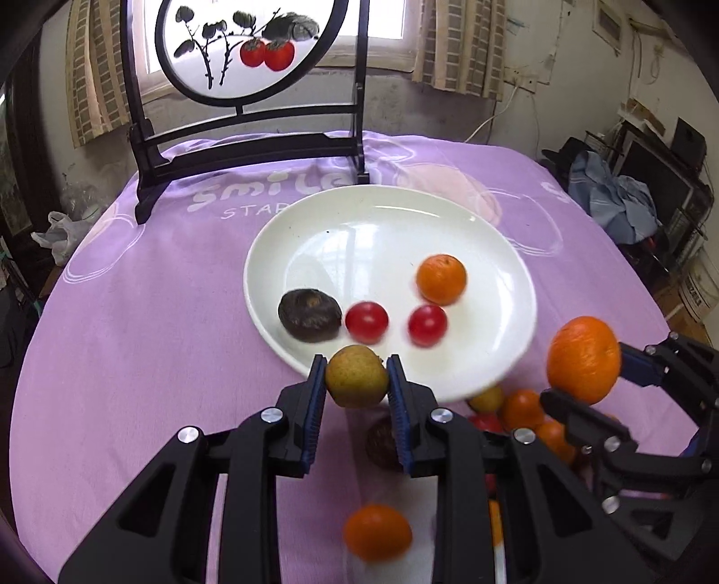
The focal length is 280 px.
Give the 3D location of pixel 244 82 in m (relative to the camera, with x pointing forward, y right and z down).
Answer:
(0.267, -0.150, -0.288)

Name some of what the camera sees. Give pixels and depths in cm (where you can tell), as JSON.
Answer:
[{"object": "dark wrinkled fruit", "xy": [309, 315], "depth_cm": 19.4}, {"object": "white plate", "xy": [315, 243], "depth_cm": 27.8}, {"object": "black-framed round screen", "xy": [243, 59]}, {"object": "small orange", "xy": [441, 279], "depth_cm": 21.4}, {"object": "small yellow-brown fruit", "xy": [356, 375], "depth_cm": 10.6}]

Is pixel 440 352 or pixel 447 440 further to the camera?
pixel 440 352

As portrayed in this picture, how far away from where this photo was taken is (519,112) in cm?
83.4

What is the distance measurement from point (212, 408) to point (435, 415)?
0.164 meters

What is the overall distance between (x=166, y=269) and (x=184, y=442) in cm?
25.4

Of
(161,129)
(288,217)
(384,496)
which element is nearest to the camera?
(384,496)

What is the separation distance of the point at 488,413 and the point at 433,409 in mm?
115

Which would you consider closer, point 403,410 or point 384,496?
point 403,410

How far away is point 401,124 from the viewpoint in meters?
0.908

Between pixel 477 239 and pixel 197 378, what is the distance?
0.302 meters

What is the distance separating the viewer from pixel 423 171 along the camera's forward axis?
0.392 meters

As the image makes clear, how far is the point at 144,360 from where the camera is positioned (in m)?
0.183

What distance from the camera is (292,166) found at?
0.394 meters

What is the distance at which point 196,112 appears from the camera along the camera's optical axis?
2.353ft

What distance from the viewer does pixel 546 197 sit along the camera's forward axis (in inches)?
15.11

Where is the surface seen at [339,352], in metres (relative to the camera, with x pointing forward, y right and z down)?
(0.116, -0.007, 0.024)

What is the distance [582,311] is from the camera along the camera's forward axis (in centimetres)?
23.9
